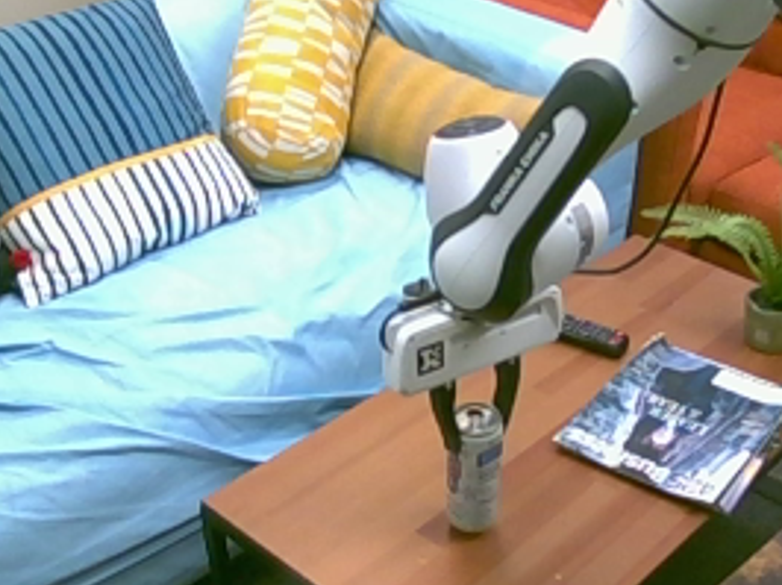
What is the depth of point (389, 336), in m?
1.108
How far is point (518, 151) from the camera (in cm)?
89.9
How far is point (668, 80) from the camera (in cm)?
84.1
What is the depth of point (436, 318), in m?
1.115
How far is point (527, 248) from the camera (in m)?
0.926
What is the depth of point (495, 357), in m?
1.174
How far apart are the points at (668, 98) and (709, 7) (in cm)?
7.3
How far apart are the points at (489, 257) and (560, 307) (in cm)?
26.0
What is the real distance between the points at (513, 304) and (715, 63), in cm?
24.7
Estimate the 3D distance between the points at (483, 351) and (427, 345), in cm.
6.8
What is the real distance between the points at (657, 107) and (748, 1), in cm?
9.6
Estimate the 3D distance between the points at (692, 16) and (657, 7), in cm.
2.7
